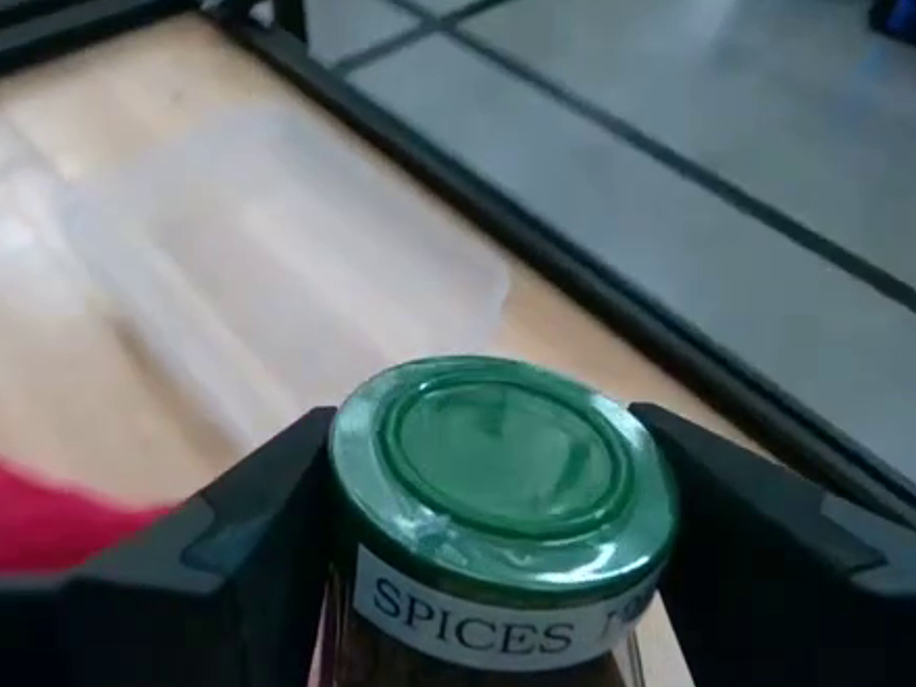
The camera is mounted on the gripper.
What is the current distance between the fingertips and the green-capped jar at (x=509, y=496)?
approximately 0.022 metres
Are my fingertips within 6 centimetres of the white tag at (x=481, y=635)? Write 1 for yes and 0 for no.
1
